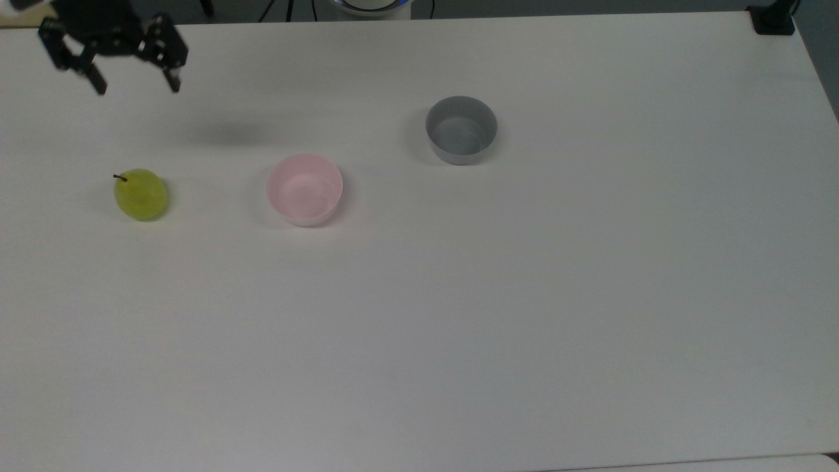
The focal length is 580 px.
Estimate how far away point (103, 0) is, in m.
0.596
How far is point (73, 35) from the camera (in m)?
0.647
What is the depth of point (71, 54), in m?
0.689
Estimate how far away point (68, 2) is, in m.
0.583
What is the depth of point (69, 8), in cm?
58.9
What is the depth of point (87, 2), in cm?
58.7
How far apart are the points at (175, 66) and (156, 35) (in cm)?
5.9
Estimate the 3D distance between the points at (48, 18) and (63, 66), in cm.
5.6
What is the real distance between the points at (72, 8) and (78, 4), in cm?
1.0
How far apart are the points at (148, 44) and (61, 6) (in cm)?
10.5
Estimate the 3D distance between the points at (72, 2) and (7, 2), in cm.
6.0
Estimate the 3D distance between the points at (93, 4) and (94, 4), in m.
0.001
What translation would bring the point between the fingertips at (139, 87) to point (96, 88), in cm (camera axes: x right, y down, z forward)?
-4.5, 0.5, -1.7
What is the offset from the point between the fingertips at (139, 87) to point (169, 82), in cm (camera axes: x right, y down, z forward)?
4.6, -0.1, -2.0
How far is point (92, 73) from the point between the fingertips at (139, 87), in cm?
5.4
